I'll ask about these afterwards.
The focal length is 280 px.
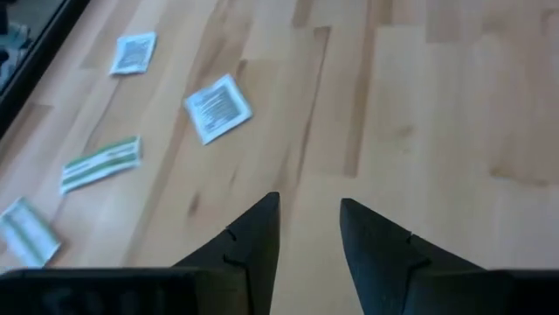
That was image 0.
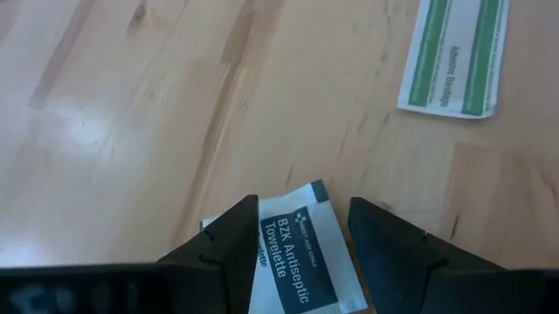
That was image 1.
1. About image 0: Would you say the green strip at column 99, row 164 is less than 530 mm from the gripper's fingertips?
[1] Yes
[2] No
1
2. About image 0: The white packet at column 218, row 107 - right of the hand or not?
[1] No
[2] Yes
1
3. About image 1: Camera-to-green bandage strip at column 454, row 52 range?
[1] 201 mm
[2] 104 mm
2
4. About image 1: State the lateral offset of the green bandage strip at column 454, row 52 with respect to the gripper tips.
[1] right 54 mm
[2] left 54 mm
1
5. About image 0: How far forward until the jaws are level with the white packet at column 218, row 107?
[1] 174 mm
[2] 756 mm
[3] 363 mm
1
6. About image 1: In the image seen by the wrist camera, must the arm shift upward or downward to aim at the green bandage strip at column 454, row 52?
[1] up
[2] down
1
